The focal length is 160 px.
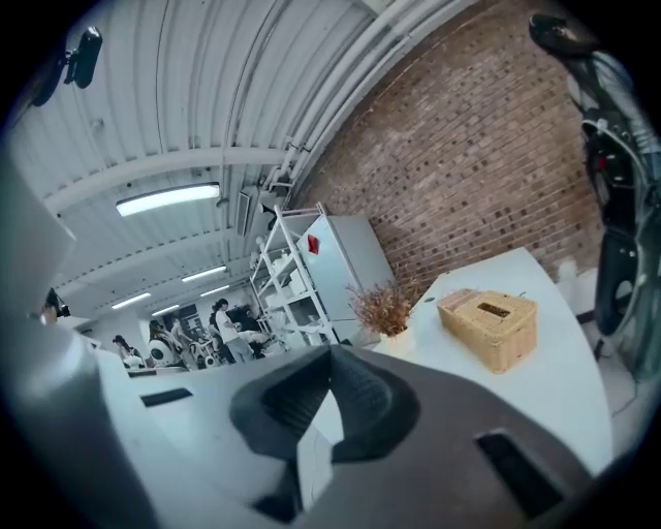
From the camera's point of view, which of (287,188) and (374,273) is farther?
(287,188)

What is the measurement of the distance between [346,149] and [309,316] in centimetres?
204.1

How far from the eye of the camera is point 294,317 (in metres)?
2.20

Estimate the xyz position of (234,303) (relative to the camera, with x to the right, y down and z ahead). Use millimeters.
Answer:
(-3230, 1249, 4688)

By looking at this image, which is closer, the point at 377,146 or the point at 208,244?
the point at 377,146

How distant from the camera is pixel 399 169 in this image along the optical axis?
3.824 feet

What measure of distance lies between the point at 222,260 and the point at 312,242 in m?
4.13

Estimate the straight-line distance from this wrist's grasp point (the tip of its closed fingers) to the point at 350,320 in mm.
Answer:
1230

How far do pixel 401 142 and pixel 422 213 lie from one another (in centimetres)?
64.8

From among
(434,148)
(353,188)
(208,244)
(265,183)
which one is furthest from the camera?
(208,244)

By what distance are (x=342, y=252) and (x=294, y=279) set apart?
0.88 metres

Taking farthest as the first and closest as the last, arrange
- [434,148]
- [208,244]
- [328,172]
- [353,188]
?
[208,244]
[328,172]
[353,188]
[434,148]

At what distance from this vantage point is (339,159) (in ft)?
5.21

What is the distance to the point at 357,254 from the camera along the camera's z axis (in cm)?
122.0

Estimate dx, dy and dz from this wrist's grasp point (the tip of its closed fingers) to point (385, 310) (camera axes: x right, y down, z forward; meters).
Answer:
(0.149, 0.063, 0.282)

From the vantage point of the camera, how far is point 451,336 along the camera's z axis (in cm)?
37.8

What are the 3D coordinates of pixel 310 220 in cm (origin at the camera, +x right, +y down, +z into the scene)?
(-27.4, -59.3, 198.3)

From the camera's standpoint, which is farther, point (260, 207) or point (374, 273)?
point (260, 207)

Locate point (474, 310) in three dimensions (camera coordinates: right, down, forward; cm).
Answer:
(37.8, 11.7, 31.8)

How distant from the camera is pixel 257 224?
2.81m

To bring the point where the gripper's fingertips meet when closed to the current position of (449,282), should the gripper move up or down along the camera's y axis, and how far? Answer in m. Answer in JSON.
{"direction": "down", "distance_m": 0.046}

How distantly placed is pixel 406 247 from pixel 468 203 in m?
0.63

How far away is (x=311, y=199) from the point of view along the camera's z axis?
2151 millimetres

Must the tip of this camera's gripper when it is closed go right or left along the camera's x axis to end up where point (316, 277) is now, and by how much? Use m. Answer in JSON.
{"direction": "left", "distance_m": 0.131}

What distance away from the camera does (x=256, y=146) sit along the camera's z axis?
5.180 ft

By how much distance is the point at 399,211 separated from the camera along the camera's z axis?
129.1cm

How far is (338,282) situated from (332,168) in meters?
1.38
